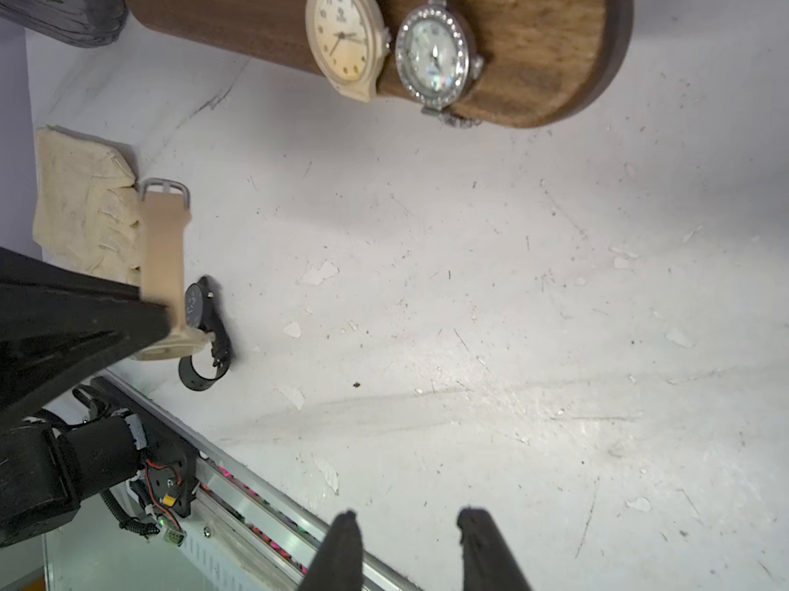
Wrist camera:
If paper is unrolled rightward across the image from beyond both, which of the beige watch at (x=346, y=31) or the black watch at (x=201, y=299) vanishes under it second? The beige watch.
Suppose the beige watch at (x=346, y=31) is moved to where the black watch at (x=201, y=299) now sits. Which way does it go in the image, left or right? Left.
